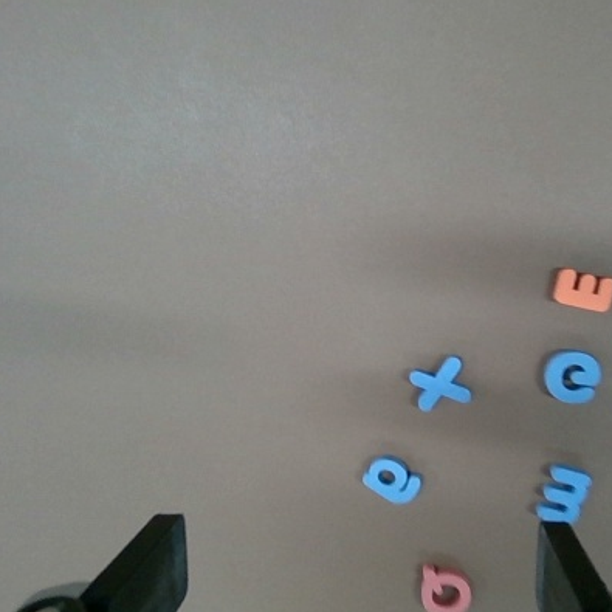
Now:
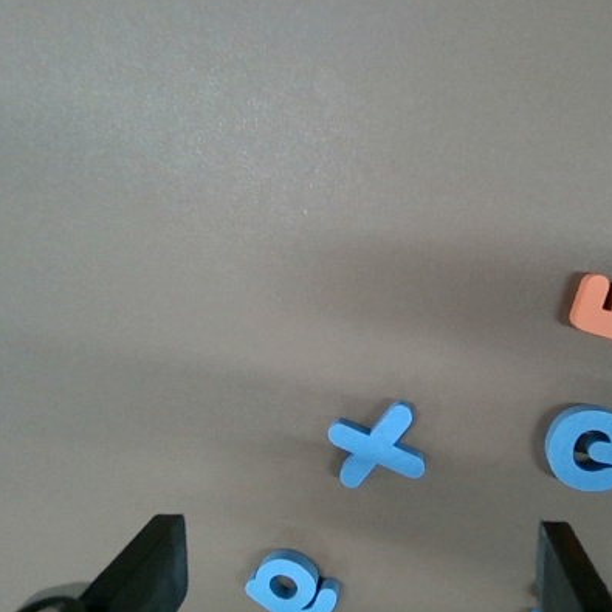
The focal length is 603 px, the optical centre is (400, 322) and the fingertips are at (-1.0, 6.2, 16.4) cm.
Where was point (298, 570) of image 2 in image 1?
[395, 466]
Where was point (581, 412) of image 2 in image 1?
[565, 354]
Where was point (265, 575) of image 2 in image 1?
[375, 471]
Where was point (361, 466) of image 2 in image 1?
[431, 397]
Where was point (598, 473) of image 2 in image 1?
[579, 391]
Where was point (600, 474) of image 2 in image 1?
[580, 392]
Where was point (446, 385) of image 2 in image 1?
[480, 341]
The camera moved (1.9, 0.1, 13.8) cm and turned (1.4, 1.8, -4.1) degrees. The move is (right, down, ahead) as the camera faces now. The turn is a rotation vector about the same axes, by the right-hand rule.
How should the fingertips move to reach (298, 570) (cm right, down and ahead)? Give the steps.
Match in image 1: (395, 466)
Lens distortion: small
Without the rotation = (395, 466) rotated by (-1.4, -1.8, 4.1) degrees = (365, 480)
Disparity in y = 480 - 570 = -90 px
Pixels from centre = 480 - 322 = 158 px
Depth = (focal length × move down - pixels from centre × move ahead) / disparity = (603 × 0.1 - 158 × 13.8) / (-90) = (60.3 - 2180.4) / (-90) = -2120.1 / (-90) = 23.6 cm
Right of the camera = (x - centre x) × depth / focal length = (298 - 400) × 23.6 / 603 = -4.0 cm
Down from the camera = (y - centre y) × depth / focal length = (570 - 322) × 23.6 / 603 = 9.7 cm
From the fingertips = (right, down, depth) - fingertips = (-4.0, 9.7, 23.6) - (-1.0, 6.2, 16.4) = (-3.0, 3.5, 7.2) cm
Between the fingers? no
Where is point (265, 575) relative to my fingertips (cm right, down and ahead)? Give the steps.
Match in image 1: (375, 471)
Lens distortion: small
Without the rotation = (375, 471) rotated by (-1.4, -1.8, 4.1) degrees = (345, 484)
Disparity in y = 484 - 575 = -91 px
Pixels from centre = 484 - 322 = 162 px
Depth = (focal length × move down - pixels from centre × move ahead) / disparity = (603 × 0.1 - 162 × 13.8) / (-91) = (60.3 - 2235.6) / (-91) = -2175.3 / (-91) = 23.9 cm
Right of the camera = (x - centre x) × depth / focal length = (265 - 400) × 23.9 / 603 = -5.4 cm
Down from the camera = (y - centre y) × depth / focal length = (575 - 322) × 23.9 / 603 = 10.0 cm
From the fingertips = (right, down, depth) - fingertips = (-5.4, 10.0, 23.9) - (-1.0, 6.2, 16.4) = (-4.4, 3.8, 7.5) cm
Between the fingers? no
